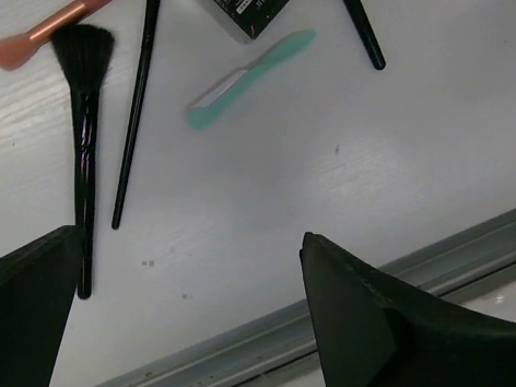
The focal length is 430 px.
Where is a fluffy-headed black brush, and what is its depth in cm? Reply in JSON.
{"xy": [83, 46], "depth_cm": 26.5}
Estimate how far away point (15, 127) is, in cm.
28.3
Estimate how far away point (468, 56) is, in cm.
31.2
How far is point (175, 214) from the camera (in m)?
0.32
